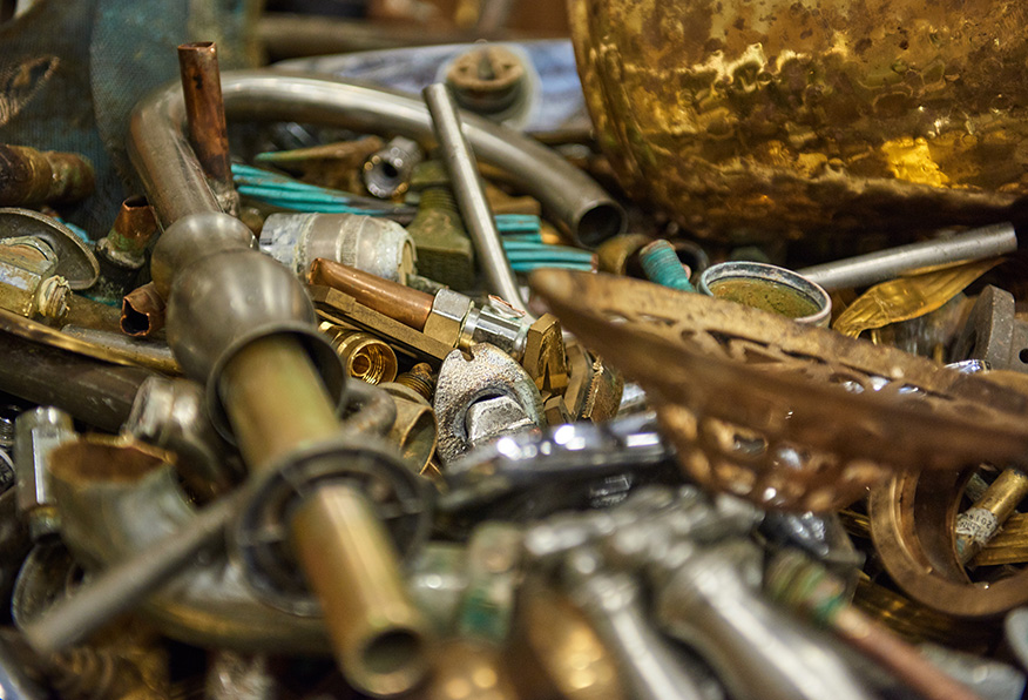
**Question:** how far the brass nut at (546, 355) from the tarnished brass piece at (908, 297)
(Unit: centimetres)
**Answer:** The vector from the brass nut at (546, 355) to the tarnished brass piece at (908, 297) has a length of 17.3 cm.

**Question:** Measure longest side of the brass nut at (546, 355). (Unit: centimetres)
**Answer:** The true length of the brass nut at (546, 355), not its pixel size, is 3.2 cm.

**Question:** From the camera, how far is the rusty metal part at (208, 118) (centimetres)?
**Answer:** Along the camera's viewing axis, the rusty metal part at (208, 118) is 52.3 cm out.

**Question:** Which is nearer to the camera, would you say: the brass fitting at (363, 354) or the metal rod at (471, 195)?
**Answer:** Between the metal rod at (471, 195) and the brass fitting at (363, 354), the nearer to the camera turns out to be the brass fitting.

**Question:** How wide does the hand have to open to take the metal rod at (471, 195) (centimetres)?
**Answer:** The true width of the metal rod at (471, 195) is 1.4 cm.

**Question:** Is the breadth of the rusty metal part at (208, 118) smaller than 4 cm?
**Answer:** yes

